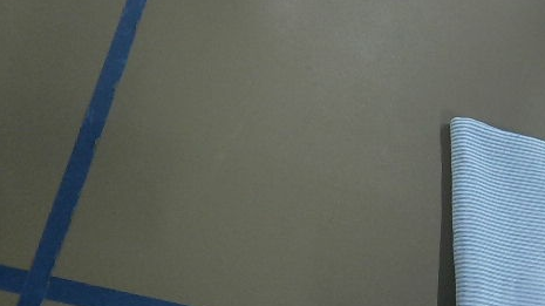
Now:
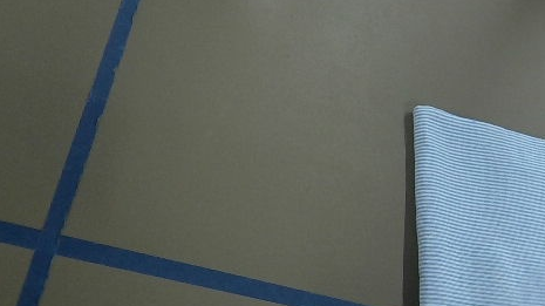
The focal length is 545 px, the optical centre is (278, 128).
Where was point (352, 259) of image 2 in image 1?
[381, 298]
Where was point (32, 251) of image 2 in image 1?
[17, 296]
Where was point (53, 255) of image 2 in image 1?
[41, 299]
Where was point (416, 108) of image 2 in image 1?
[454, 120]
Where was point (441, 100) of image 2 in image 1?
[479, 112]
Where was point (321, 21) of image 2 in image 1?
[345, 28]
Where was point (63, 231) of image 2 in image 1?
[54, 272]
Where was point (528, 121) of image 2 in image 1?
out of view
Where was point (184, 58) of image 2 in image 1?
[193, 71]
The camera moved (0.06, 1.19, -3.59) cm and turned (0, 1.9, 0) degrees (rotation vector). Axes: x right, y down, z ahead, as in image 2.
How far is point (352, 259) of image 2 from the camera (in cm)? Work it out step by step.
Same point in image 1: (381, 298)
Lens distortion: small
Without the rotation = (381, 298) rotated by (0, -1.9, 0) degrees = (362, 297)
Shift in y = 297 - 259 = 38 px
Pixels from centre = 297 - 128 = 169 px
Depth = (focal length * move down - pixels from centre * move ahead) / shift = (545 * 1.19 - 169 * (-3.59)) / 38 = (648.55 - (-606.71)) / 38 = 1255.26 / 38 = 33.0 cm
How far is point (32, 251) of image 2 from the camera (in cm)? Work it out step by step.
Same point in image 1: (17, 296)
Lens distortion: small
Without the rotation = (17, 296) rotated by (0, -1.9, 0) degrees = (-6, 299)
Shift in y = 299 - 251 = 48 px
Pixels from centre = 299 - 128 = 171 px
Depth = (focal length * move down - pixels from centre * move ahead) / shift = (545 * 1.19 - 171 * (-3.59)) / 48 = (648.55 - (-613.89)) / 48 = 1262.44 / 48 = 26.3 cm
